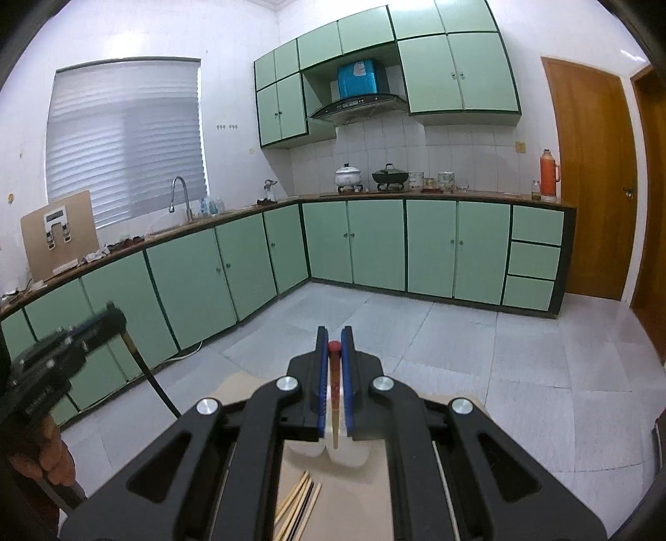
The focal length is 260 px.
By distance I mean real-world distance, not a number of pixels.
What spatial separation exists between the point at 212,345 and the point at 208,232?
2.457 feet

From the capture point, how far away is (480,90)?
1122 millimetres

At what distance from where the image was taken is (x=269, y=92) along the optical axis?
6.539ft

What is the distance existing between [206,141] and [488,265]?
8.000 ft

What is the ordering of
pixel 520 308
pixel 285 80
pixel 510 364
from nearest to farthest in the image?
pixel 510 364, pixel 520 308, pixel 285 80

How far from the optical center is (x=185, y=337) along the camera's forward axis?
1406mm

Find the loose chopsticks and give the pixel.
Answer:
(298, 507)

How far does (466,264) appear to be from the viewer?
1548 millimetres

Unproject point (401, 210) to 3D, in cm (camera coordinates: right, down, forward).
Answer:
(46.2, -42.5, 168.6)

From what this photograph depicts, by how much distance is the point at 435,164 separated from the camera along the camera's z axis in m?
1.897

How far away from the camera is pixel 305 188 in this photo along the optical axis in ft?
8.972

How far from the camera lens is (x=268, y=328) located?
5.607 ft

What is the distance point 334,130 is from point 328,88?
1.568ft

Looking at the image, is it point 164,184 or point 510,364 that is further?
point 164,184

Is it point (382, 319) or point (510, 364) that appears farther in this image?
point (382, 319)

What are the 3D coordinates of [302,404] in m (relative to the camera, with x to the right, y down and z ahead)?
(-0.010, 0.041, 0.072)

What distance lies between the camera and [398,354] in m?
1.315

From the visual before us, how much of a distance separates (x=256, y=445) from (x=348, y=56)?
2301mm

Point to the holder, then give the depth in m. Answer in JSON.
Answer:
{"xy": [354, 453], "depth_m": 0.308}

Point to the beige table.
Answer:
(366, 507)
